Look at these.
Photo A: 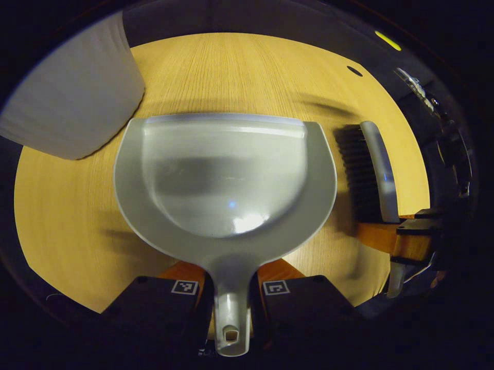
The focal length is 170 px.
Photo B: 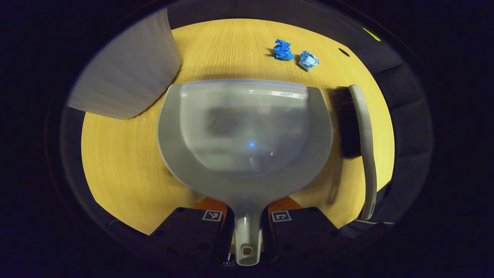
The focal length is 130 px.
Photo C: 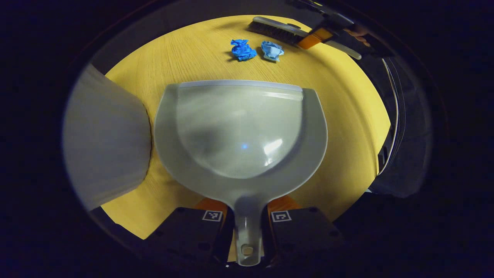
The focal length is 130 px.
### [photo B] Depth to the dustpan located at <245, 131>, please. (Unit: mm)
The camera is 153 mm from the dustpan located at <245, 131>.

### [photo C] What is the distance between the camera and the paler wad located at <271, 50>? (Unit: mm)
The paler wad located at <271, 50> sits about 170 mm away.

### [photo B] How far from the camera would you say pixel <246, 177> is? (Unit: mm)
The depth is 140 mm.

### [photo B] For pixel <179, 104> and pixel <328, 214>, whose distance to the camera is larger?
Pixel <328, 214> is the farther one.

